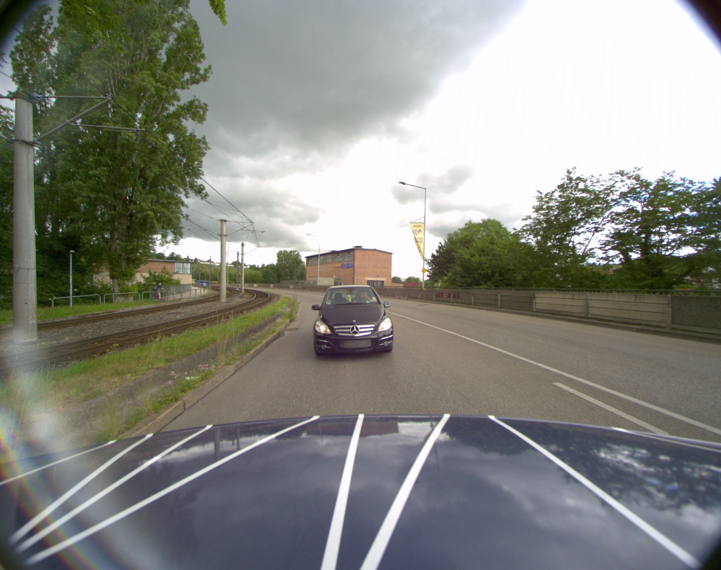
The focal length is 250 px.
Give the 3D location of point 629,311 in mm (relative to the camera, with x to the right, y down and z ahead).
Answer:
(8110, 708, 7678)

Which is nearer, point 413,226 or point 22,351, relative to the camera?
point 22,351

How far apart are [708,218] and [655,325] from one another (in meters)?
8.71

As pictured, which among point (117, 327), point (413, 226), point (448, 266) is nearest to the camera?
point (117, 327)

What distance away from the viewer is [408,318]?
12.3 meters

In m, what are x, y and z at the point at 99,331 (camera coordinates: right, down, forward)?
(-9.58, 1.60, 9.25)

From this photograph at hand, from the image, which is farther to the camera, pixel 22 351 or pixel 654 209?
pixel 654 209

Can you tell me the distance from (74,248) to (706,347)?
3528cm

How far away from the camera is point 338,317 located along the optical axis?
18.5 feet

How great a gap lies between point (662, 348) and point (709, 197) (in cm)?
1005

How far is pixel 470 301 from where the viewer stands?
15.4m

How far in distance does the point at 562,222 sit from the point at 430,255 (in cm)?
1788

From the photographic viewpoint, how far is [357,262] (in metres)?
52.9

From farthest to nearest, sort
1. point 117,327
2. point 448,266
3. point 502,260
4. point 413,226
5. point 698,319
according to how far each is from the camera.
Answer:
1. point 448,266
2. point 413,226
3. point 502,260
4. point 117,327
5. point 698,319

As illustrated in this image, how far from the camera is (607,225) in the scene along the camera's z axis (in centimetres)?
1558

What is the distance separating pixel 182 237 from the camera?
24690mm

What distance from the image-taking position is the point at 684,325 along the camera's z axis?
6487mm

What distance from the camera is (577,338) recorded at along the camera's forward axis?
7.15m

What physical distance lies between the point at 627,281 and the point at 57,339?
1020 inches

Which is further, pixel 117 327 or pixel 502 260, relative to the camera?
pixel 502 260

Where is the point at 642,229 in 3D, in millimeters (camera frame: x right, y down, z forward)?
(14794, -3074, 13367)

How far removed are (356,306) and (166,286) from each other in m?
29.4

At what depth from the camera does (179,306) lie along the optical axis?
1907cm
